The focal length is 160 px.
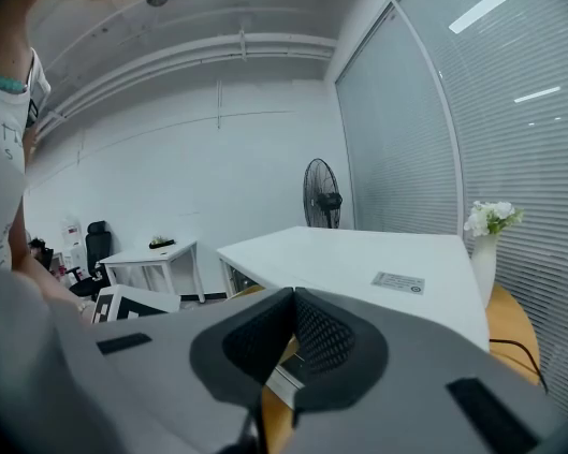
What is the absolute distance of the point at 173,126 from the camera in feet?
5.007

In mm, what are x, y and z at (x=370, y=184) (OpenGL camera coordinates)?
(724, 351, -1209)

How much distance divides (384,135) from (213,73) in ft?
6.986

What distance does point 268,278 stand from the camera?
19.8 cm

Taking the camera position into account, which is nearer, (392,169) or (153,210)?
(392,169)

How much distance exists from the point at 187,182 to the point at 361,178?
182.2cm

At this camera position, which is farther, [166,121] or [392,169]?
[166,121]

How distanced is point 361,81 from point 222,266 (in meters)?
1.622

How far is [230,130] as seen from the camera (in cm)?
159.8

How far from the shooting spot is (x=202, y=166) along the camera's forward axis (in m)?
1.639

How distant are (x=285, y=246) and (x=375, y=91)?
1339 mm

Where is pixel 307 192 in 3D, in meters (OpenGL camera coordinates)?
(0.244, 0.356, -1.642)

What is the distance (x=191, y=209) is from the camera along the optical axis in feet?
5.570

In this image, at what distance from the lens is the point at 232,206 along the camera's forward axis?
5.682 feet

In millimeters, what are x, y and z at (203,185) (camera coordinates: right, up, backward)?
(-895, 447, -1671)

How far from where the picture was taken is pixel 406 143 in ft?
2.464

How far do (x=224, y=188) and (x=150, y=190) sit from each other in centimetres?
94.2

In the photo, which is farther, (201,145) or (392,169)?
(201,145)

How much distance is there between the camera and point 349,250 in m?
0.247

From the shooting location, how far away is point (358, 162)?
1333 millimetres

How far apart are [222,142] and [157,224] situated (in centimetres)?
122.9
